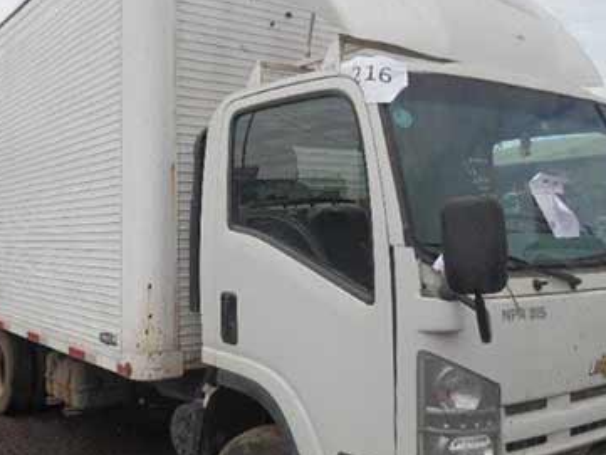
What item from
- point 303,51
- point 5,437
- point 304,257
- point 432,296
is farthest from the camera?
point 5,437

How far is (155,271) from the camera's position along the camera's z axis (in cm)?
383

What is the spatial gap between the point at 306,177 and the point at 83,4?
230 cm

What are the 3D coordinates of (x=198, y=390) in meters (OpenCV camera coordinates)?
(-0.58, 0.90, 4.01)

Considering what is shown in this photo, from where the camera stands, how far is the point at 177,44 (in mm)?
3898

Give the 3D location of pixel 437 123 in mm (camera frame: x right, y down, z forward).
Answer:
(539, -420, 2957)

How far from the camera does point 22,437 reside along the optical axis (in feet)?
20.2

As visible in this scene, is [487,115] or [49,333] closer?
[487,115]

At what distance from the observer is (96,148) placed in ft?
14.2

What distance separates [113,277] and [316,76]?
5.70 feet

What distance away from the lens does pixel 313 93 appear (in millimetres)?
3158

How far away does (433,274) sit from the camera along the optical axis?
2658mm

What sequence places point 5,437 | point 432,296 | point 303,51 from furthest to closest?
point 5,437
point 303,51
point 432,296

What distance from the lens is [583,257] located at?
3.10m

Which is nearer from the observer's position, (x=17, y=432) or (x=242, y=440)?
(x=242, y=440)

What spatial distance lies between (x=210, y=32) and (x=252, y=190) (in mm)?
1128

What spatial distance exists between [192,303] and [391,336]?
147 centimetres

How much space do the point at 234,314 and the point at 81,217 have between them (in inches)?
63.7

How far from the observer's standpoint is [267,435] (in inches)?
133

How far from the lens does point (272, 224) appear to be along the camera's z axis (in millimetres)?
3306

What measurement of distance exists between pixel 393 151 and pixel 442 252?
0.46m

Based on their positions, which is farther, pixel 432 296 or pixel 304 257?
pixel 304 257

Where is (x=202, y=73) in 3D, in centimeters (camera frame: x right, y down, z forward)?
(-56, -86, 400)
